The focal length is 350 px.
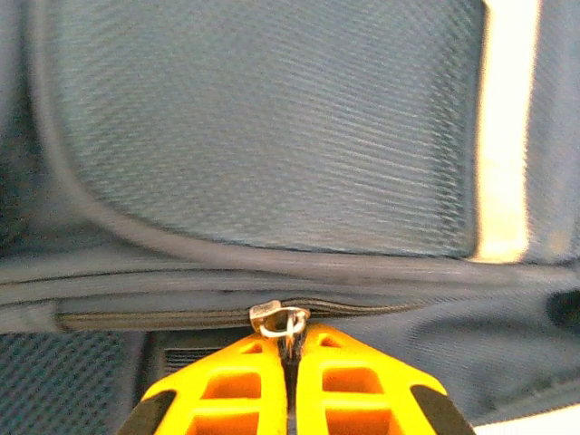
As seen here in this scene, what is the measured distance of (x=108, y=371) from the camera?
9.1cm

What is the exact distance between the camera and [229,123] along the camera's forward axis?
0.075 m

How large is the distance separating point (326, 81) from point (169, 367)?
0.083m

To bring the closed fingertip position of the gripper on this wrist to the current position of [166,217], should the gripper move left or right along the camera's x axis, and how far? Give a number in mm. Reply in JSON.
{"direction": "left", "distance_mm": 26}

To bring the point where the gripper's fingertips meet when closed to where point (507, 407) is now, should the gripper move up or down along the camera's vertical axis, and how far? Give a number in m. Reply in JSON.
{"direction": "down", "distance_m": 0.025}

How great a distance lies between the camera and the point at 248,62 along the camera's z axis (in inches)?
2.97

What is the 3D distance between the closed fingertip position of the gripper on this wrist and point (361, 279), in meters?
0.027

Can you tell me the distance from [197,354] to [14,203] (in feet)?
0.185

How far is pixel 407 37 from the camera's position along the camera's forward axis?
0.268ft

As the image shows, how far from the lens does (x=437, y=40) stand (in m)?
0.083

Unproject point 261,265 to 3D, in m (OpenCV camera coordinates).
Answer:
(-0.005, 0.011, 0.076)

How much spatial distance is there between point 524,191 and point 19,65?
119 mm

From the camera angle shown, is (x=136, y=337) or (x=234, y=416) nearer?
(x=234, y=416)

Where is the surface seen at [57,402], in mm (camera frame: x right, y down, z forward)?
(-59, 48, 90)

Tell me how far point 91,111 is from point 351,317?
79mm

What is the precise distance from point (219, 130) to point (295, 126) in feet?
0.053

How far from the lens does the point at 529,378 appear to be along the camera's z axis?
0.109 meters

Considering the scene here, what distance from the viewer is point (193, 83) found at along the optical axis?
7.4cm

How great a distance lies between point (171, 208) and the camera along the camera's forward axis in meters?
0.073

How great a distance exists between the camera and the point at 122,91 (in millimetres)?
73

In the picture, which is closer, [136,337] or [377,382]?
[377,382]

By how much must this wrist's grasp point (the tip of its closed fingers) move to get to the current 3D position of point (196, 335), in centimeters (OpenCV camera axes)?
(-2.5, -0.2, 0.0)

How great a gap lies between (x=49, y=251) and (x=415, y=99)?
92 millimetres

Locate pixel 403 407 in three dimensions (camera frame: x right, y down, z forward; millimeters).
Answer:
(19, 31, 56)
